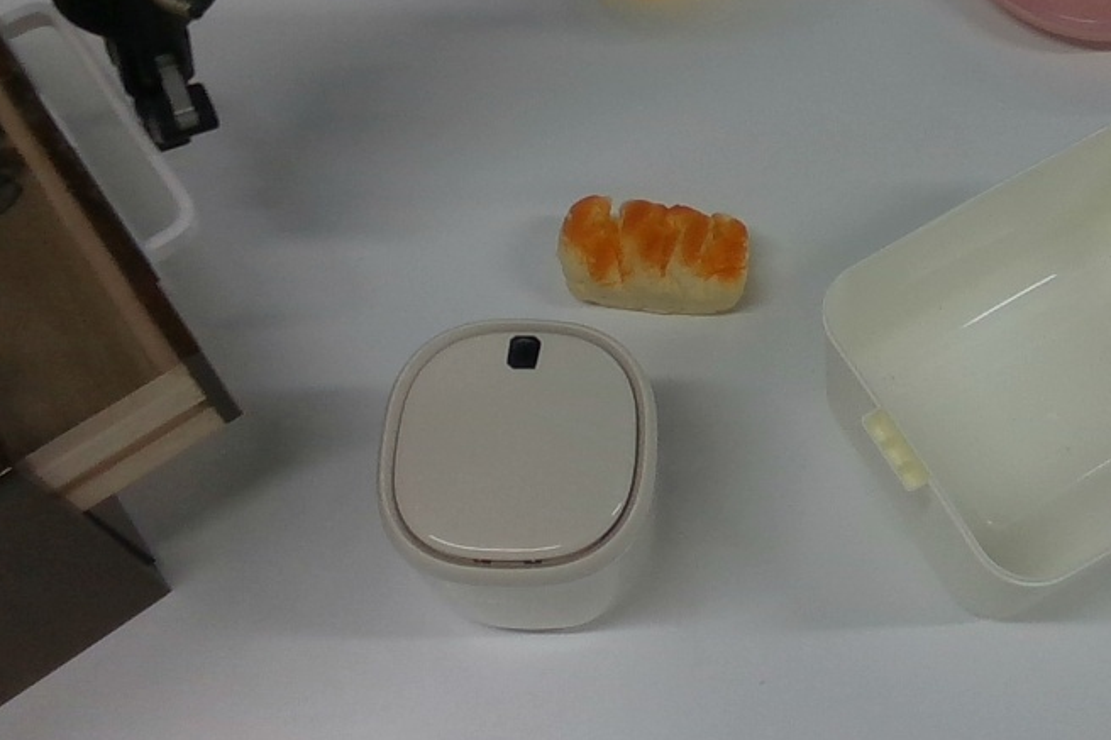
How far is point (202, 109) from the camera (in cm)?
73.4
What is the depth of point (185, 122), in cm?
72.9
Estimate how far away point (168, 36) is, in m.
0.707
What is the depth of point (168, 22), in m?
0.701
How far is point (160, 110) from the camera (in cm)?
73.5
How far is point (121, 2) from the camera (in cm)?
67.7
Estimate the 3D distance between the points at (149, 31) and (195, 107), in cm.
4.7
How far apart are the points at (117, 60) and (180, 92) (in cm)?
3.5
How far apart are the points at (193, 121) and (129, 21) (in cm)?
6.1
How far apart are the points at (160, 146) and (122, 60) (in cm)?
8.9
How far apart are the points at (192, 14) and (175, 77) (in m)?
0.035
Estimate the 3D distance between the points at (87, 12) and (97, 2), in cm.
1.1
